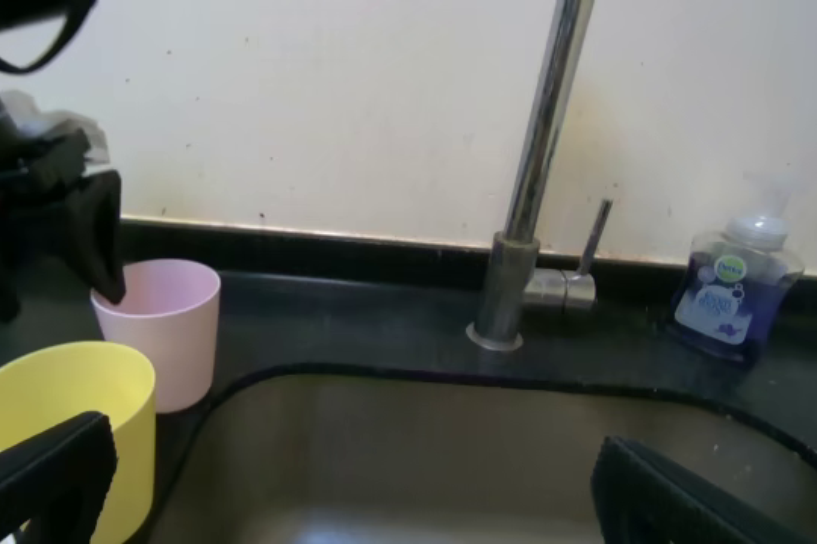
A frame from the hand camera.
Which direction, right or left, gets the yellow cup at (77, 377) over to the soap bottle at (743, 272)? Right
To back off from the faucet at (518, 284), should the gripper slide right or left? Left
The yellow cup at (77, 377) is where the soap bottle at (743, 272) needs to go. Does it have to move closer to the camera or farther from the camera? Closer
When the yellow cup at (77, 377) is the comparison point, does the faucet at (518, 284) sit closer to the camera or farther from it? Farther
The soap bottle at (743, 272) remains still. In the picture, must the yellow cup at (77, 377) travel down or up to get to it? Up
